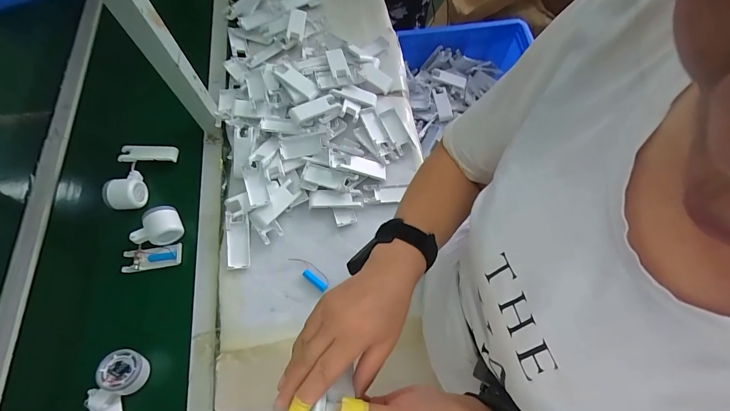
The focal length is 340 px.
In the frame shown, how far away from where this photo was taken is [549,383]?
231mm

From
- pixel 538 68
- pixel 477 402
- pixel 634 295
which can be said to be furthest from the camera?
pixel 477 402

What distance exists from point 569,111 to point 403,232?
180 millimetres

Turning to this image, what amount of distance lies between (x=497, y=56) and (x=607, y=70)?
90.3 cm

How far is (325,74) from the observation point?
28.46 inches

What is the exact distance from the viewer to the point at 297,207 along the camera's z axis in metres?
0.66

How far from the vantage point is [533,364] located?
24.1 centimetres

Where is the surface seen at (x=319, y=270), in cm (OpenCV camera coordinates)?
(-8.3, 12.0, 62.5)

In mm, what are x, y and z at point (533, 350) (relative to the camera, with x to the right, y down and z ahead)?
(119, 102, 242)

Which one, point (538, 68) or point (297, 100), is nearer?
point (538, 68)

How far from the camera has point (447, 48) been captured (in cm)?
95.2

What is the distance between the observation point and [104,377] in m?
0.51

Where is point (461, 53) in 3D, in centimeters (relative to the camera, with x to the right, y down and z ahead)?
(27.4, -43.2, 97.2)

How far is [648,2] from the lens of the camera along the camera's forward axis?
202mm

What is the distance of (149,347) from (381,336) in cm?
49.7

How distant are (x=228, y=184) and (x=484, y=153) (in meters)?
0.51

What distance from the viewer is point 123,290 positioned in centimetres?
59.9

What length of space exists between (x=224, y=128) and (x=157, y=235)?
0.25 metres

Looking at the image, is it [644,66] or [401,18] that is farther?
[401,18]

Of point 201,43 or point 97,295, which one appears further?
point 201,43

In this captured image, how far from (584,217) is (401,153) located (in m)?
0.50

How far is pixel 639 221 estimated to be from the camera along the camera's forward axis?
190mm

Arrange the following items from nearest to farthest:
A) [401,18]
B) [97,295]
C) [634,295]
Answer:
[634,295], [97,295], [401,18]
